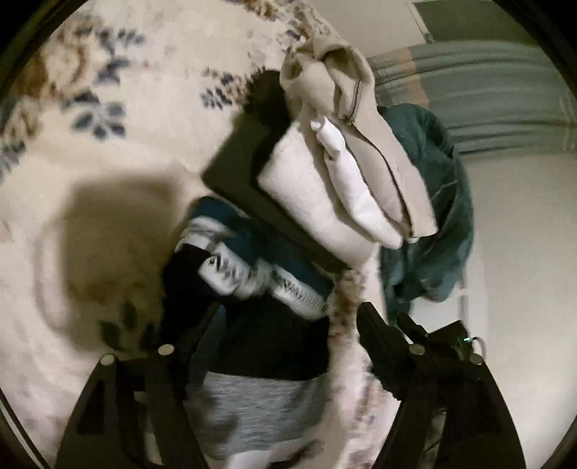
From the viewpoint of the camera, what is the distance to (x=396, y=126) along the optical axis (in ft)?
2.19

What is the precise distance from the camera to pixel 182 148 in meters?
0.21

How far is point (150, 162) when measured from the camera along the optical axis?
0.578 feet

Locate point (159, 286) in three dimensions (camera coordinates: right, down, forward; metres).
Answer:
(-0.118, 0.040, 0.173)

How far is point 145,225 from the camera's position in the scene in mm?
171

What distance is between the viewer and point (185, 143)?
209 mm

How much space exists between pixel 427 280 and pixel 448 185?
0.42 m

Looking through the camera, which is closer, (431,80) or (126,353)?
(126,353)

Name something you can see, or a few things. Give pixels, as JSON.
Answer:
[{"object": "black garment", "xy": [238, 169]}, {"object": "dark garment", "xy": [259, 335]}, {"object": "floral blanket", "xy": [126, 90]}]

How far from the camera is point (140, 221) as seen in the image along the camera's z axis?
16.7cm

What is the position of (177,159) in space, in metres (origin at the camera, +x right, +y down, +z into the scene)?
(-0.119, -0.087, 0.201)

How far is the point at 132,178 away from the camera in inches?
6.35

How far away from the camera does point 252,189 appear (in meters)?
0.24

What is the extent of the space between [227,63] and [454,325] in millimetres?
517

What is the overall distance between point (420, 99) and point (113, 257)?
1.68 meters

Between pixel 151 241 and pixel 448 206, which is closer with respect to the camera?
pixel 151 241

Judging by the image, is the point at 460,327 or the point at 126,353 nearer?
the point at 126,353

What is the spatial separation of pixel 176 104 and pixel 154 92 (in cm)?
3.3
